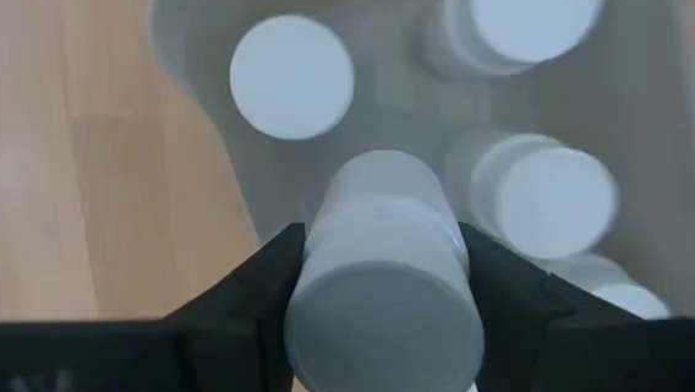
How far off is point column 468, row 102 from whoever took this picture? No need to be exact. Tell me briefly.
Somewhere near 189 mm.
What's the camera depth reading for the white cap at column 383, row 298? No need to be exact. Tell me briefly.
Close to 70 mm.
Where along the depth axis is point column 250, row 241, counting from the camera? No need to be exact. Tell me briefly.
Looks like 207 mm.
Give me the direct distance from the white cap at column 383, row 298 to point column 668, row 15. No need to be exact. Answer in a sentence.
I get 204 mm.
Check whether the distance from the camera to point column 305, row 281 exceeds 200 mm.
no
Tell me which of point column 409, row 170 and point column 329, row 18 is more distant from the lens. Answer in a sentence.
The more distant is point column 329, row 18.
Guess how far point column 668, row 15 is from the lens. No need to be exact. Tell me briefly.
About 181 mm.
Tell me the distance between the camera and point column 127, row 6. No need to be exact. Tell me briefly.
184 mm from the camera.
